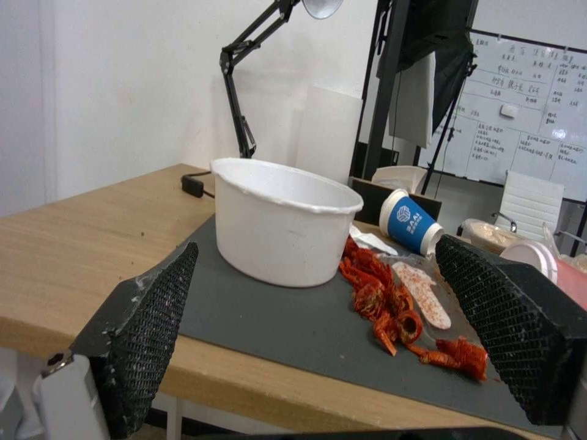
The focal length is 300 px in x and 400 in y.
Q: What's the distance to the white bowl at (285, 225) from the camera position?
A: Depth: 33.7 cm.
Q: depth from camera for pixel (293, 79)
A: It's roughly 77.9 cm from the lens.
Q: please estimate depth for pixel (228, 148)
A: The camera is 85.1 cm from pixel (228, 148).
